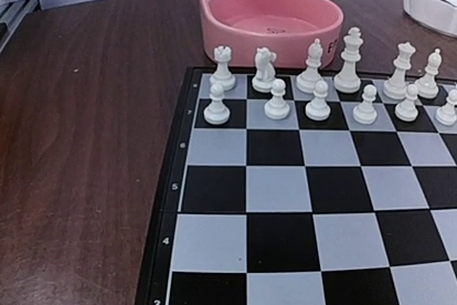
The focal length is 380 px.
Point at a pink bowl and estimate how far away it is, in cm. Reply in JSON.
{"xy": [246, 17], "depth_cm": 36.7}
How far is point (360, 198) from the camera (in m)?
0.186
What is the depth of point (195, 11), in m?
0.412
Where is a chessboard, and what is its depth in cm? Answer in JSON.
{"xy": [445, 254], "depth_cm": 16.0}
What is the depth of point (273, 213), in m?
0.176
